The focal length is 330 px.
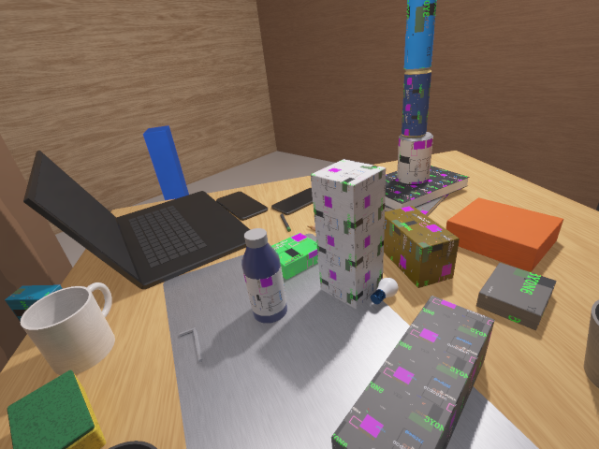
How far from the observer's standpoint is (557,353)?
1.288 feet

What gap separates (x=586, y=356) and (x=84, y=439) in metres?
0.540

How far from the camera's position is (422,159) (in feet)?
2.406

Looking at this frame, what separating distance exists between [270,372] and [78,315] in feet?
0.836

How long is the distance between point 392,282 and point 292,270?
0.169 metres

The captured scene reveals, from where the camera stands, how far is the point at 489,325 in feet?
1.160

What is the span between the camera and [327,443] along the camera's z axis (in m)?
0.331

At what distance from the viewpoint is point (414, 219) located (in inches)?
21.68

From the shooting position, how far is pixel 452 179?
2.549 ft

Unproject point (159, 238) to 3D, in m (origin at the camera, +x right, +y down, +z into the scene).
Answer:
(-0.306, 0.030, 0.717)

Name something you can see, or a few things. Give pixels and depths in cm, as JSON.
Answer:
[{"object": "box", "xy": [419, 246], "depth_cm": 48.2}, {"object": "laptop", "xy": [138, 235], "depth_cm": 73.8}]

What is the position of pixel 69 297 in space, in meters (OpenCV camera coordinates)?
(-0.329, 0.105, 0.469)

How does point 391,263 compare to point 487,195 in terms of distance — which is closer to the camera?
point 391,263

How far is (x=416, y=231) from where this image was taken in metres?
0.517

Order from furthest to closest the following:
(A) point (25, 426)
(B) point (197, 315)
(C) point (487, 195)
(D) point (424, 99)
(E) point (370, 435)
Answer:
(C) point (487, 195), (D) point (424, 99), (B) point (197, 315), (A) point (25, 426), (E) point (370, 435)

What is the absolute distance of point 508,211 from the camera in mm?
600

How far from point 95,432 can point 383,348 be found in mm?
334

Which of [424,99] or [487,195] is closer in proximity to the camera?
[424,99]
